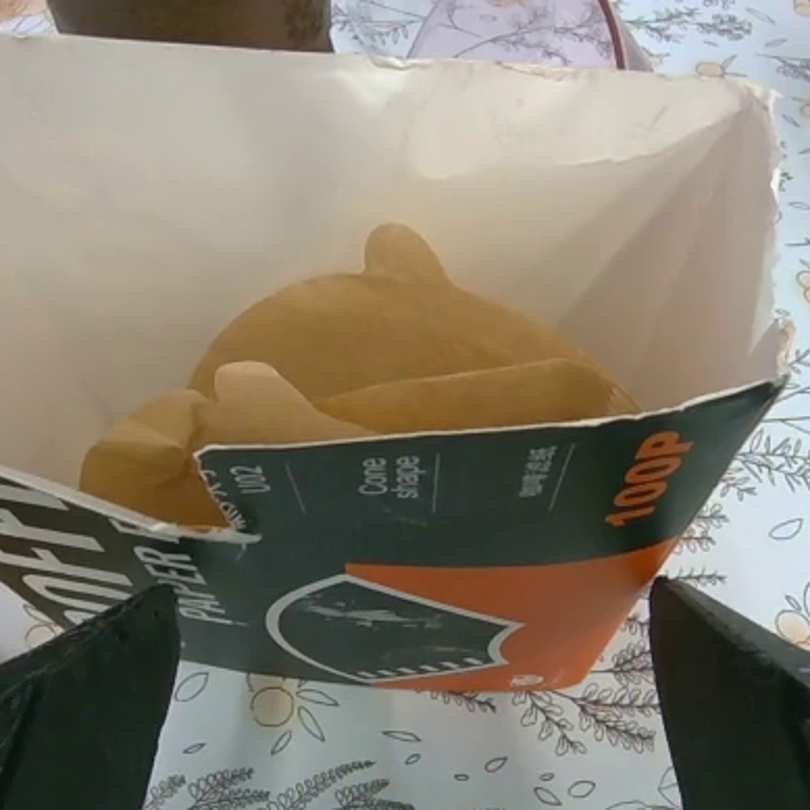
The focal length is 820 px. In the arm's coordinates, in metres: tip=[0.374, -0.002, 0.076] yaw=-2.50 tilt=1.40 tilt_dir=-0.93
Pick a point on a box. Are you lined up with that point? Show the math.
Box: at (30, 230)
Spot straight below the gripper: (413, 609)
Gap right in the picture ≈ -0.065 m
Gap up in the picture ≈ 0.051 m
Picture right, in the arm's axes = (cos(yaw), sin(yaw)) = (cos(-2.50), sin(-2.50)) = (-0.801, -0.598)
Picture up, in the arm's axes = (-sin(yaw), cos(yaw)) = (0.598, -0.801)
Move = gap right × picture right + gap up × picture up = -0.065 × (-0.801, -0.598) + 0.051 × (0.598, -0.801) = (0.083, -0.002) m
Goal = tip + move = (0.374, -0.002) + (0.083, -0.002) = (0.457, -0.004) m
Length of the move = √(0.083² + (-0.002)²) = 0.083 m
Lined up (within 0.02 m)? 0.083 ≥ 0.02, so no
